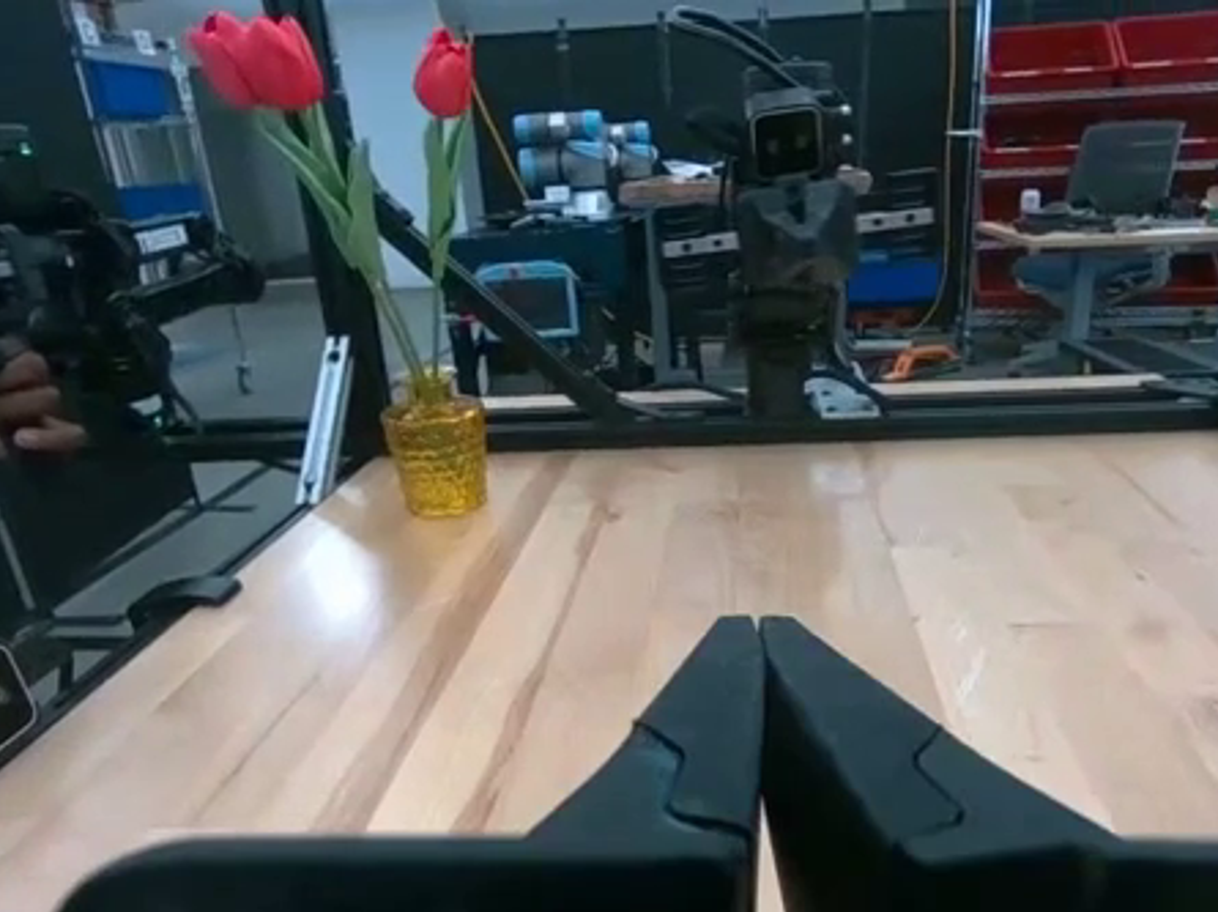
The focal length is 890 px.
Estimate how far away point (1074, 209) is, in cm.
338.3
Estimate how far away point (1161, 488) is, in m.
0.61
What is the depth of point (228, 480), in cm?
338.4
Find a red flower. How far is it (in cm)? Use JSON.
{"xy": [255, 56], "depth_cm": 45.5}
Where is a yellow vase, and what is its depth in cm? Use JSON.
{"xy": [433, 425], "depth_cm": 63.0}
